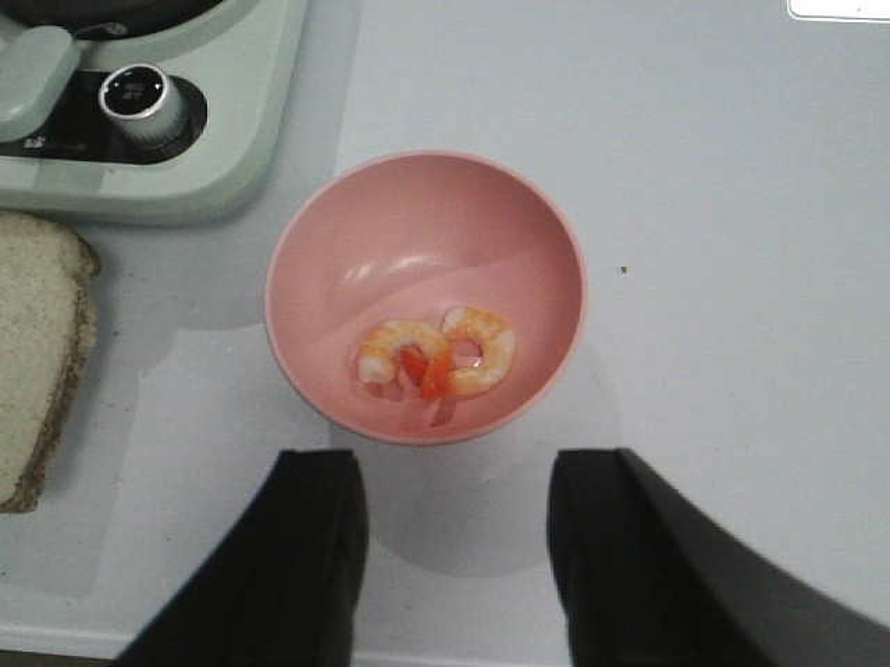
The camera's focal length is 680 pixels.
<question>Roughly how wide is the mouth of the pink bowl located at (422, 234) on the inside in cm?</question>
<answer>12.7</answer>
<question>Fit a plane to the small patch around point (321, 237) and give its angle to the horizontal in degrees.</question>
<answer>66</answer>
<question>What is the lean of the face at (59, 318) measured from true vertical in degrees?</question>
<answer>82</answer>
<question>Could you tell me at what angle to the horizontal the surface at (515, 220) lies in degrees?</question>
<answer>64</answer>
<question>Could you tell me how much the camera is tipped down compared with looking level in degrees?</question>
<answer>69</answer>
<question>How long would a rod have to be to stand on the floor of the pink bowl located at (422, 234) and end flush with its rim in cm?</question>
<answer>5.0</answer>
